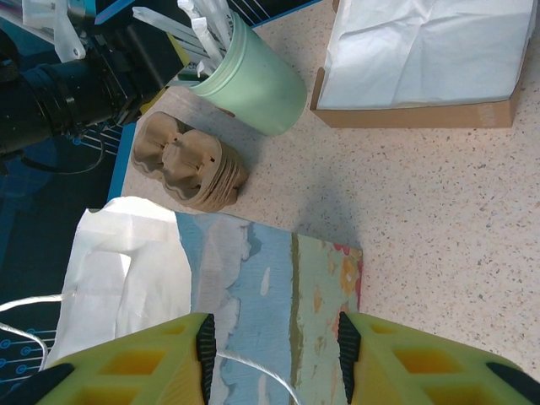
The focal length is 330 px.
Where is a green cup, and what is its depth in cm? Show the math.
Location: (254, 84)
Edges: (235, 116), (273, 52)
Size in pixels = √((273 - 235)² + (116 - 52)²) = 74 px
True size ≈ 9.7 cm
Depth = focal length × true size / size in pixels = 330 × 9.7 / 74 = 43.3 cm
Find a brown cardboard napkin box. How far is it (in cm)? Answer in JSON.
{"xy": [495, 114], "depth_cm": 30.5}
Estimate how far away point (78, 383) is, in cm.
5.8
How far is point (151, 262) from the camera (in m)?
0.303
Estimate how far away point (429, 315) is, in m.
0.332
